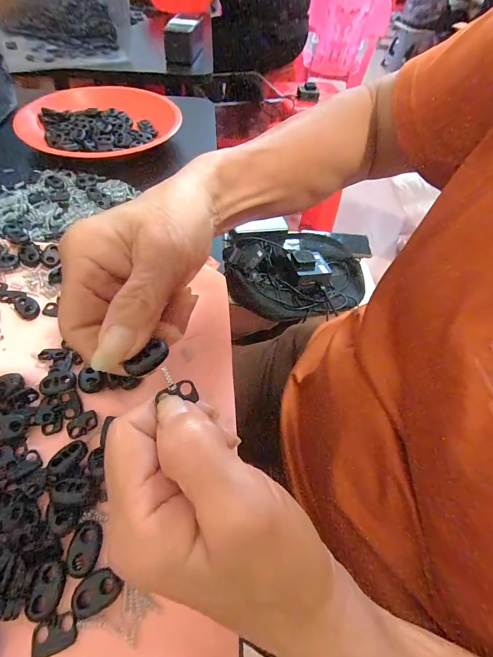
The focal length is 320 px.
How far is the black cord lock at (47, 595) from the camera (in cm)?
14.4
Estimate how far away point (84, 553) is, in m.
0.15
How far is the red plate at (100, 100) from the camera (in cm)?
40.9
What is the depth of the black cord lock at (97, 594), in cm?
14.5
